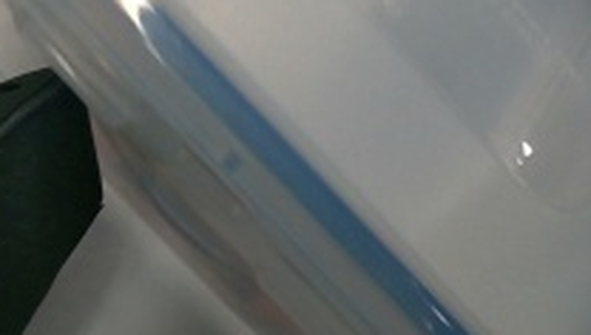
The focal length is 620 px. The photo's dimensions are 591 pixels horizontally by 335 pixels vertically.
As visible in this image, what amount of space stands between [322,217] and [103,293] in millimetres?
67

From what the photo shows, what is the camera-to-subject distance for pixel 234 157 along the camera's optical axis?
7.4 centimetres

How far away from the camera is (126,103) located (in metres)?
0.078

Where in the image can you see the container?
(345, 52)

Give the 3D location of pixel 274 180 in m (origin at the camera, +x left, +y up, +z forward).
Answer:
(0.002, -0.001, 0.074)

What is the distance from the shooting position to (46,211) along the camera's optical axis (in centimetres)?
8.3

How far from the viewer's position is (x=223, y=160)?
75 mm

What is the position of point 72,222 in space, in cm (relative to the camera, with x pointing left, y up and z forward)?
(3.1, -0.7, 8.9)

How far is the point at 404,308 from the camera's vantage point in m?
0.078

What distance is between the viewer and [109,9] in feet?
0.235

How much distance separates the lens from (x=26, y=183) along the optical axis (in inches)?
3.08

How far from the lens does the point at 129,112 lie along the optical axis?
0.079 m

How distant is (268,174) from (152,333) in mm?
66
